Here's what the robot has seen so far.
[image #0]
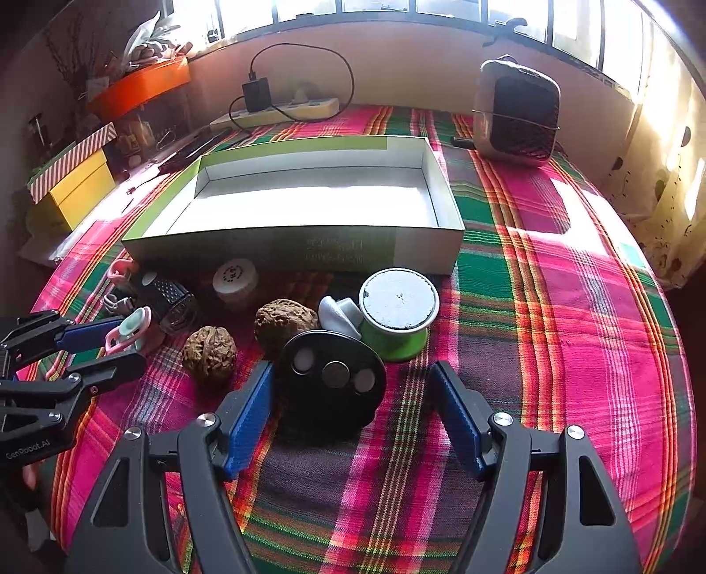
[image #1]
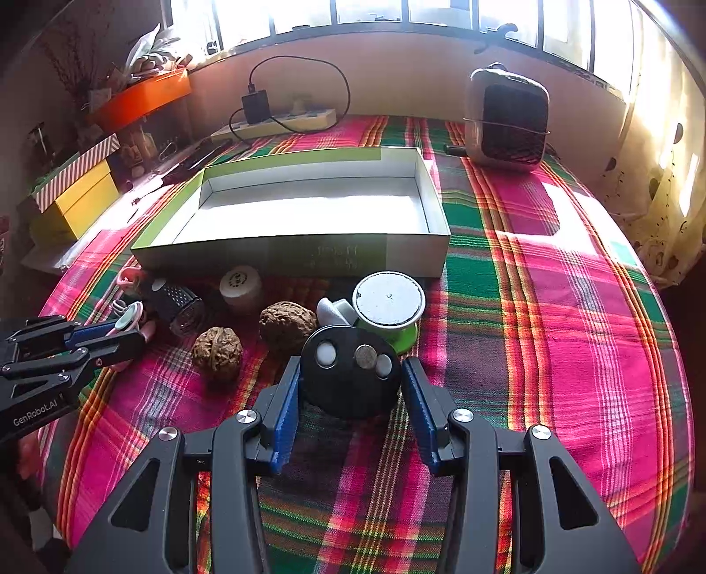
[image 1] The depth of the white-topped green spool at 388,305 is 12.4 cm.
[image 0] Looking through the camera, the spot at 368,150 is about 23.7 cm away.
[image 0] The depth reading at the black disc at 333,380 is 10.6 cm.
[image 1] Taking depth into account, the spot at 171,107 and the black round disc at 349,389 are 71.5 cm apart.
